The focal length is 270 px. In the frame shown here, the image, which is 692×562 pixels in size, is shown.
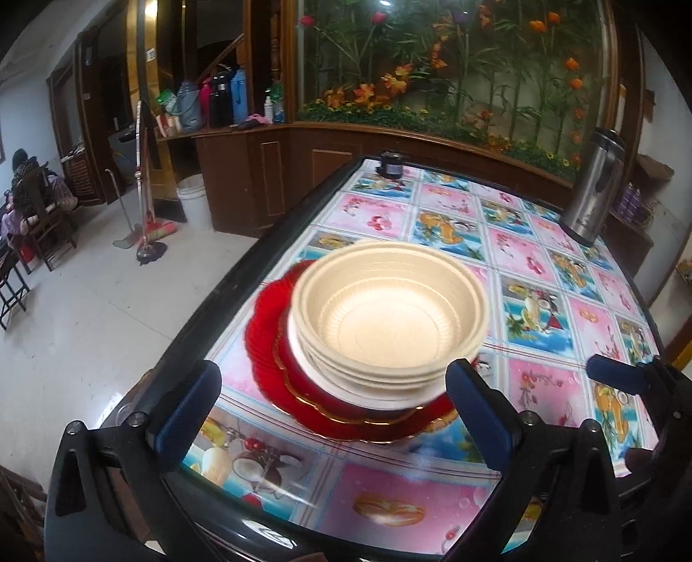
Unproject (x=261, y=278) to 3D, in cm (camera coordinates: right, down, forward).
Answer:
(-9.1, -0.6, 33.6)

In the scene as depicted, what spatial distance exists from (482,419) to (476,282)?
15.8 cm

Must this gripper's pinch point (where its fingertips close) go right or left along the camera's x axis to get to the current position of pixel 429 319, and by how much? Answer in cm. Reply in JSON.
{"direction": "right", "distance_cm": 8.4}

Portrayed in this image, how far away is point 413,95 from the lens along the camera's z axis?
1079mm

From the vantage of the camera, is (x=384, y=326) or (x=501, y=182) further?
(x=501, y=182)

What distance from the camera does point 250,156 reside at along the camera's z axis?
53.35 inches

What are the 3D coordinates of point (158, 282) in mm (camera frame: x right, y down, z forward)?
(-1097, -9, 1427)

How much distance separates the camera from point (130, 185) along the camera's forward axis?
280.1cm

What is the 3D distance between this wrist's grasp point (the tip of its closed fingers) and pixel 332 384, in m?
0.050

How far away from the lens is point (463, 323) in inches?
7.58

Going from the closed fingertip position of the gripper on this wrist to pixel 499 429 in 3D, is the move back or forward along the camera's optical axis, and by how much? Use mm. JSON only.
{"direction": "back", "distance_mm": 71}

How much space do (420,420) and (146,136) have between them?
2.318 m

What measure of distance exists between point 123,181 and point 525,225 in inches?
166.22

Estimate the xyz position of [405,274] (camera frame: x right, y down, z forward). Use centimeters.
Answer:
(6.9, -0.8, 24.5)

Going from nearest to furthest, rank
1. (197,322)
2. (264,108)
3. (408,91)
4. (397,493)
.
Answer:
(397,493) → (197,322) → (408,91) → (264,108)

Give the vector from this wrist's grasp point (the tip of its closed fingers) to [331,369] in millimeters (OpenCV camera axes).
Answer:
(0, 20, 32)

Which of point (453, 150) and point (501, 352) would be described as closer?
point (501, 352)

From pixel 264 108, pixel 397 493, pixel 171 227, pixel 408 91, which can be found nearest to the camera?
pixel 397 493

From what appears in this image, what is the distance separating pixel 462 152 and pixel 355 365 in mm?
1359

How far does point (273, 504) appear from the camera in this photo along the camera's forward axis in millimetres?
146

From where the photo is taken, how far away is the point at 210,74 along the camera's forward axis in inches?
52.47

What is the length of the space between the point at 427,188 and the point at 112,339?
1.637m

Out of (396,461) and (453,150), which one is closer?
(396,461)

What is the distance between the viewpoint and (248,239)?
68.41 inches

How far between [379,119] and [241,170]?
836 mm

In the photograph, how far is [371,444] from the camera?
0.612ft

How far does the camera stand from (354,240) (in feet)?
1.321
